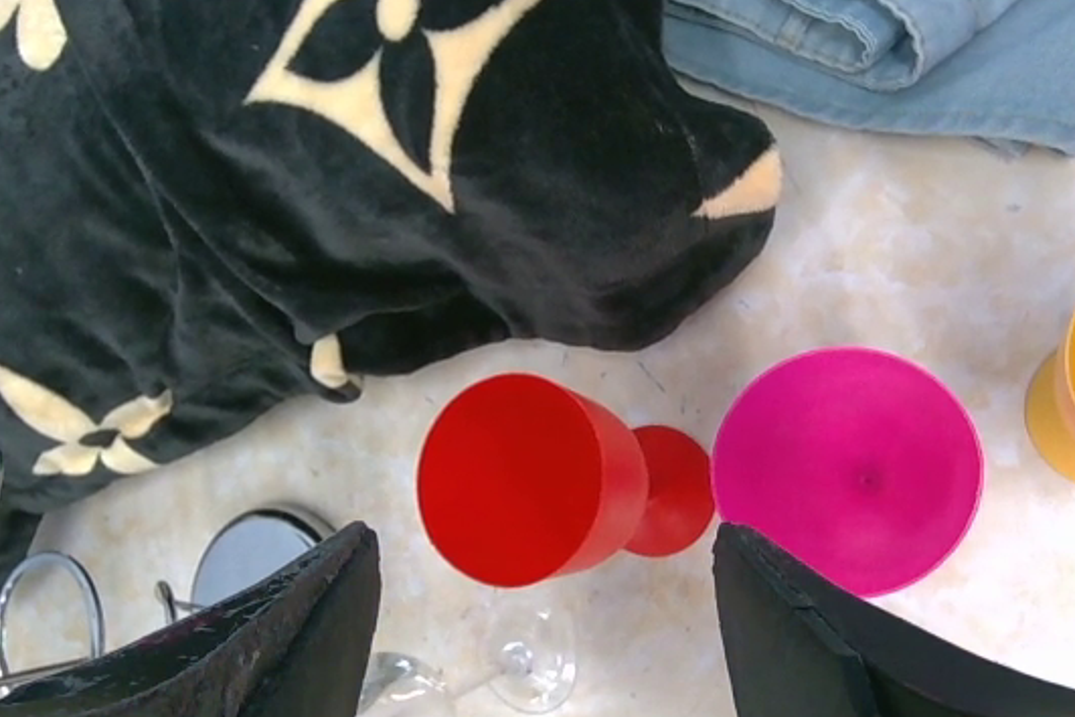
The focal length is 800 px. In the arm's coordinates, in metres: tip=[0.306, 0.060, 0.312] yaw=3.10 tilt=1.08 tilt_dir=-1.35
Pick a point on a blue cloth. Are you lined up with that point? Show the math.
Blue cloth: pixel (997, 39)
Going straight down, the gripper lands at: (800, 546)
Offset right in the picture ~ 0.107 m
Offset up in the picture ~ 0.245 m
Picture right, in the arm's axes = (cos(yaw), sin(yaw)) = (cos(3.10), sin(3.10)) = (-0.999, 0.042)
Picture up, in the arm's axes = (-sin(yaw), cos(yaw)) = (-0.042, -0.999)
Move = offset right * picture right + offset up * picture up = 0.107 * (-0.999, 0.042) + 0.245 * (-0.042, -0.999) = (-0.117, -0.240) m
New position = tip + move = (0.306, 0.060) + (-0.117, -0.240) = (0.189, -0.180) m
Length of the move = sqrt((-0.117)**2 + (-0.240)**2) = 0.267 m
Lined up (within 0.02 m)? 0.267 >= 0.02, so no
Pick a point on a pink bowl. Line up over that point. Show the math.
Pink bowl: pixel (847, 454)
Going straight down, the gripper lands at: (800, 546)
Offset right in the picture ~ 0.040 m
Offset up in the picture ~ 0.030 m
Picture right, in the arm's axes = (cos(yaw), sin(yaw)) = (cos(3.10), sin(3.10)) = (-0.999, 0.042)
Picture up, in the arm's axes = (-sin(yaw), cos(yaw)) = (-0.042, -0.999)
Move = offset right * picture right + offset up * picture up = 0.040 * (-0.999, 0.042) + 0.030 * (-0.042, -0.999) = (-0.041, -0.028) m
New position = tip + move = (0.306, 0.060) + (-0.041, -0.028) = (0.265, 0.032) m
Length of the move = sqrt((-0.041)**2 + (-0.028)**2) = 0.050 m
Lined up before moving (within 0.02 m)? 0.050 >= 0.02, so no
